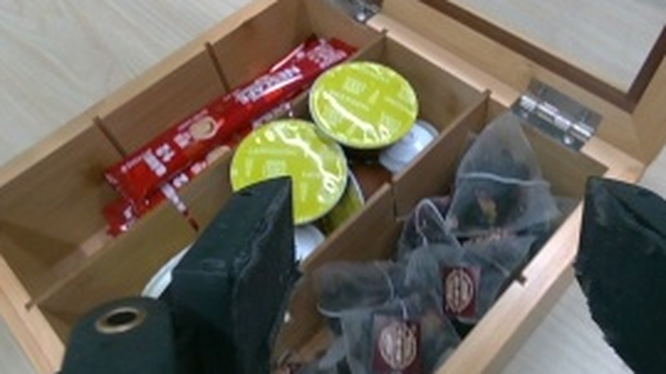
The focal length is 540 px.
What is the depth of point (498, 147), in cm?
24.4
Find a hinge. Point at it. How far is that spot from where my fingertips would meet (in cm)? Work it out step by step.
Where the fingertips would meet: at (432, 209), depth ~ 11.2 cm
Hinge: at (553, 112), depth ~ 25.4 cm
Forward = object depth - fingertip depth = 25.4 - 11.2 = 14.2 cm
Right of the fingertips ~ 6.8 cm
Down from the fingertips ~ -3.7 cm
Distance = sqrt(forward**2 + right**2 + down**2) = sqrt(14.2**2 + 6.8**2 + (-3.7)**2) = 16.2 cm
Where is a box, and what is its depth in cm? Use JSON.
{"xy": [25, 224], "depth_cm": 27.1}
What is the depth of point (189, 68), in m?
0.293
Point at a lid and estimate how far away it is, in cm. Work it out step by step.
Position in the image: (283, 149)
Edges: (244, 140), (339, 193)
Size in the image = sqrt((339 - 244)**2 + (193 - 140)**2) = 109 px
Physical size ~ 5.2 cm
Depth = focal length * physical size / size in the image = 540 * 5.2 / 109 = 25.8 cm
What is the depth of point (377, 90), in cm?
27.1
